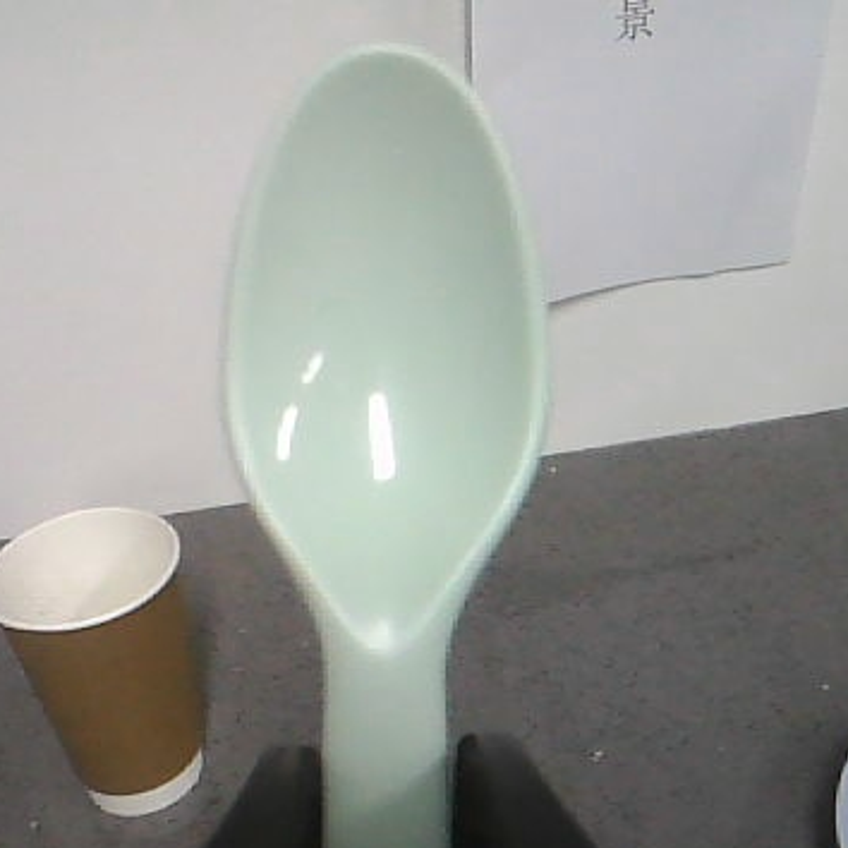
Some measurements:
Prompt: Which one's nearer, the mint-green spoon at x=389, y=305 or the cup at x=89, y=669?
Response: The mint-green spoon sits closer.

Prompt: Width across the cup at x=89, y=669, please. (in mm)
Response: About 72mm.

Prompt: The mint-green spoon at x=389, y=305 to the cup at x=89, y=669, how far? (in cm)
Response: I get 39.7cm.

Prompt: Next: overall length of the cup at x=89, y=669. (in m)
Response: Estimated 0.144m.

